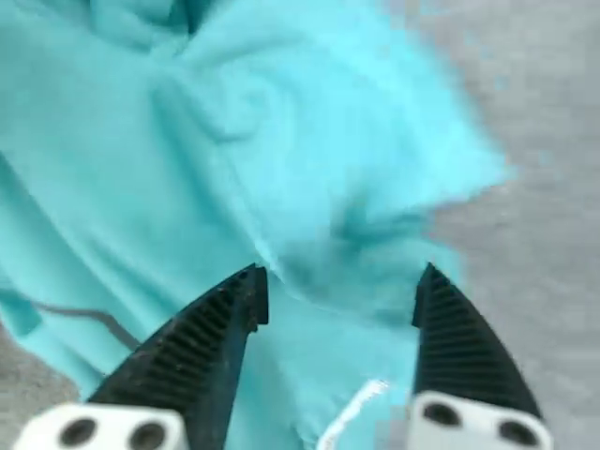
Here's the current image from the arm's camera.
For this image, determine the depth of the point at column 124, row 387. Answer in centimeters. 8.3 cm
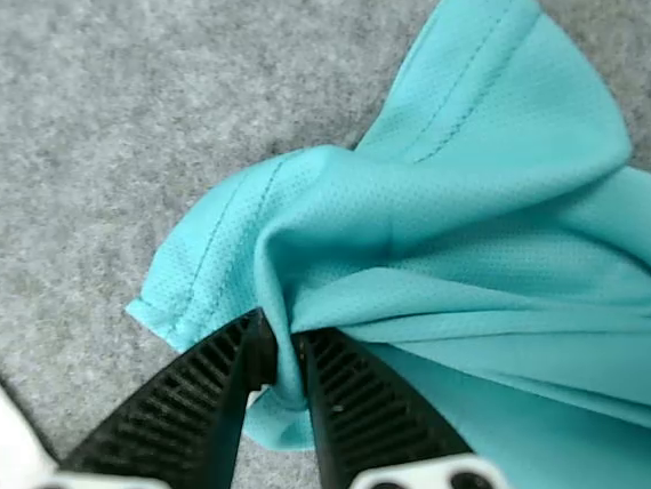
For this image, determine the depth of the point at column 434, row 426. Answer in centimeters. 8.7 cm
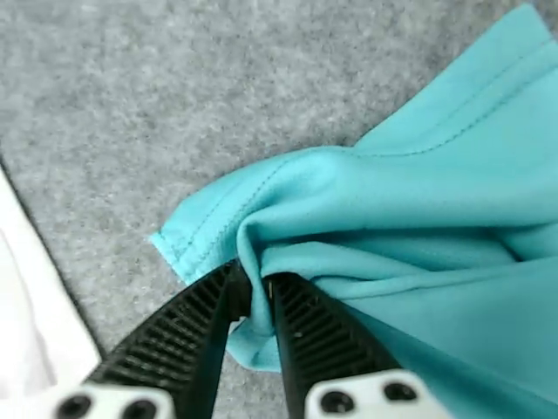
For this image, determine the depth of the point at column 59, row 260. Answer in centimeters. 14.5 cm
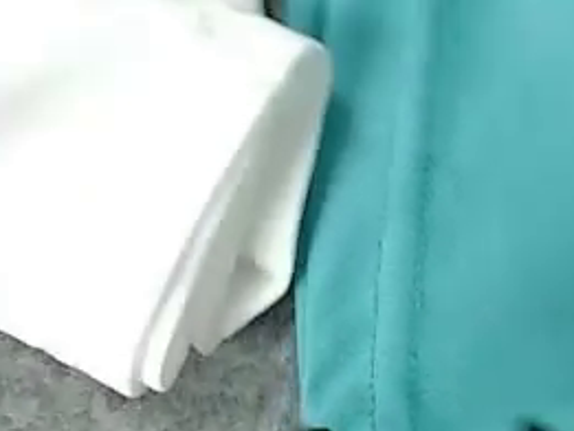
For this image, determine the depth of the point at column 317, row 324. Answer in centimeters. 17.4 cm
